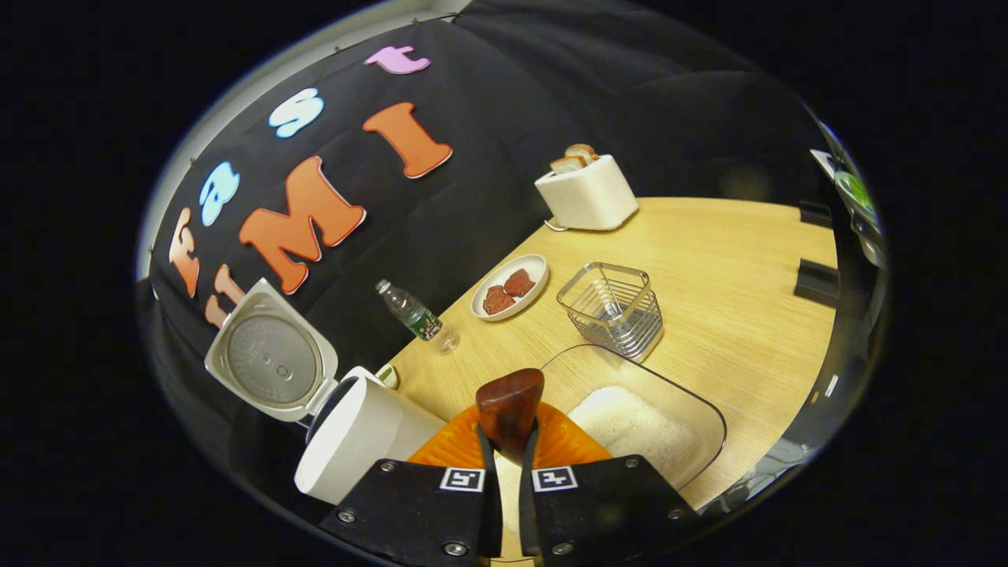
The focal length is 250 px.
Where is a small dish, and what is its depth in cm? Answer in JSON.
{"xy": [533, 262], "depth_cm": 57.8}
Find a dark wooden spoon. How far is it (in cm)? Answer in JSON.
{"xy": [509, 396], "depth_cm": 9.4}
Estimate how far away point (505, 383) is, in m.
0.103
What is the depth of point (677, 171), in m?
0.586
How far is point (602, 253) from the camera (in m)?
0.464
